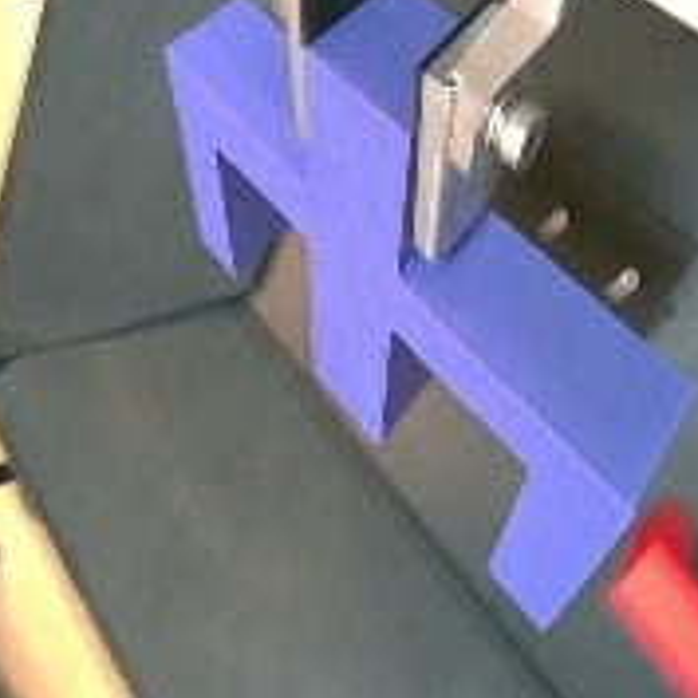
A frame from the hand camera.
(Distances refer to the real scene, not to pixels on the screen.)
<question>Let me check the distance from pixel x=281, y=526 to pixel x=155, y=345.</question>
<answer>Close to 16.8 cm.</answer>
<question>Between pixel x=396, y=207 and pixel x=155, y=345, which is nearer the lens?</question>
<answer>Pixel x=396, y=207 sits closer.</answer>
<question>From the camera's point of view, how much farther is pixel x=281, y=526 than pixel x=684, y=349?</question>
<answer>Pixel x=281, y=526 is farther by 11.0 cm.</answer>
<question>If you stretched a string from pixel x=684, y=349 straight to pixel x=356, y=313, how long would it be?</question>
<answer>About 28.1 cm.</answer>
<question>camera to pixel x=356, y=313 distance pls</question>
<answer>That's 16.7 cm.</answer>
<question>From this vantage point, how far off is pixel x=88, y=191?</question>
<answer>Maybe 49.3 cm.</answer>
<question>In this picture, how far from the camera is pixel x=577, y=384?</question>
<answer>That's 13.7 cm.</answer>
